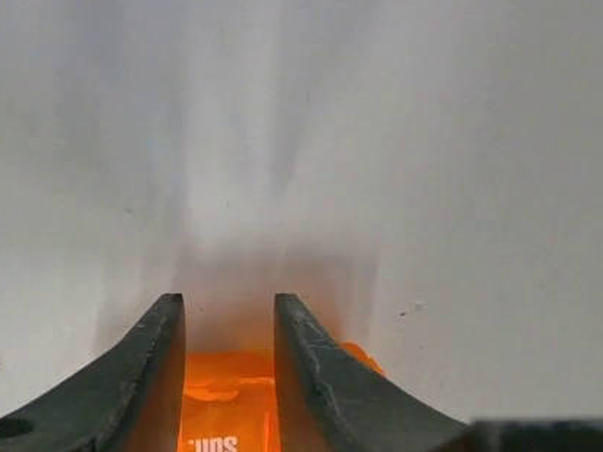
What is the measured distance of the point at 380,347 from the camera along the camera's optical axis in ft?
0.640

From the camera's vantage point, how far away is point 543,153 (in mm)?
185

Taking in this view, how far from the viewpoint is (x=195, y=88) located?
15.1cm

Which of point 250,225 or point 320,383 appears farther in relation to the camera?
point 250,225

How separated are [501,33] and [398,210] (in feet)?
0.172

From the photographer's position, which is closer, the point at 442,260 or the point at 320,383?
the point at 320,383

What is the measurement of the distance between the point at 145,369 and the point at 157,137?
7.3 centimetres

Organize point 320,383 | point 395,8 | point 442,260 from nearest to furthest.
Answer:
point 320,383, point 395,8, point 442,260

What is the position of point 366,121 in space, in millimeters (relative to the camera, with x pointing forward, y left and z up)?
(166, -16, 27)

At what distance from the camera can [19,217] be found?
5.90 inches

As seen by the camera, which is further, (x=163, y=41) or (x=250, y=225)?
(x=250, y=225)

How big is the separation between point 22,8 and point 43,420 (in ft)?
0.321

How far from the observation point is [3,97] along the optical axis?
13.9 centimetres

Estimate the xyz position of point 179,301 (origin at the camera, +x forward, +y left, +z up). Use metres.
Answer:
(0.145, 0.029, -0.018)

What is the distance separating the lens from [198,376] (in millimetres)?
164

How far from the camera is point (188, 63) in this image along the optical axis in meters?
0.148

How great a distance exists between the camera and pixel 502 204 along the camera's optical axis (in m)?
0.188

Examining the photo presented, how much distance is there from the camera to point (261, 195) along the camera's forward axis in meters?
0.166

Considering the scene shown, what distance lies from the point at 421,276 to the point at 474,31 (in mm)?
69

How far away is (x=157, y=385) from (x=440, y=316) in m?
0.119

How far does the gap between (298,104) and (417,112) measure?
32mm

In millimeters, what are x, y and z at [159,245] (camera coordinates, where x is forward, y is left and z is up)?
(163, 38, -5)

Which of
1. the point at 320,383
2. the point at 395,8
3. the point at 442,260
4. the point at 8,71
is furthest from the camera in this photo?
the point at 442,260
